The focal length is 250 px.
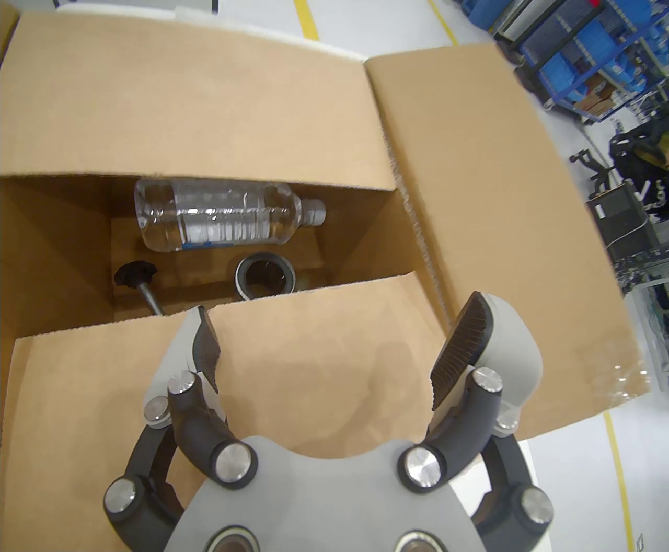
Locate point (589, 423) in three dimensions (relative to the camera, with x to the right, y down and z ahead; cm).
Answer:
(147.2, 82.4, 130.3)

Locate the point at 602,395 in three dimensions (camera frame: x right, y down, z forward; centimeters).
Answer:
(16.9, 7.3, 14.1)

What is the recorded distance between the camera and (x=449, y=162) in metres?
0.181

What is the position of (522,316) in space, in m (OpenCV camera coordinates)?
(0.122, 0.026, 0.154)

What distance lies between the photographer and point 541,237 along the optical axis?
0.165m

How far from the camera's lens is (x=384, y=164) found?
0.629ft

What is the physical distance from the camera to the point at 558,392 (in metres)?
0.143

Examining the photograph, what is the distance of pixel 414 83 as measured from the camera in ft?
0.657

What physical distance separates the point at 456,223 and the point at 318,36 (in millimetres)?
2006

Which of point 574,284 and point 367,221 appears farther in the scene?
point 367,221

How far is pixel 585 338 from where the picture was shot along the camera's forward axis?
0.149 m

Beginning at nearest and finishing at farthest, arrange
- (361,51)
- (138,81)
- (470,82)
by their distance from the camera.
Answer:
(138,81) → (470,82) → (361,51)

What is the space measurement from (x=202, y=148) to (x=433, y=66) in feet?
0.667

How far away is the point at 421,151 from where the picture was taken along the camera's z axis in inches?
7.25

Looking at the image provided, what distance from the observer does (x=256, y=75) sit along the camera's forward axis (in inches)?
6.78

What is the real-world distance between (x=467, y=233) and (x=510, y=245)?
0.097ft

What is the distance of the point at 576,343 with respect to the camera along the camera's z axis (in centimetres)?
14.9

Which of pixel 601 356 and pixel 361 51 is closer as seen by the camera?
pixel 601 356

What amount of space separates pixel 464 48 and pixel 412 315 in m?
0.247

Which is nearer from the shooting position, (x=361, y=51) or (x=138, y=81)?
(x=138, y=81)

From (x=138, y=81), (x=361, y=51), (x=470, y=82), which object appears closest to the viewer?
(x=138, y=81)

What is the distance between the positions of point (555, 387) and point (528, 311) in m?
0.047

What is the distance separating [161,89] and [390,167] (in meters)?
0.161
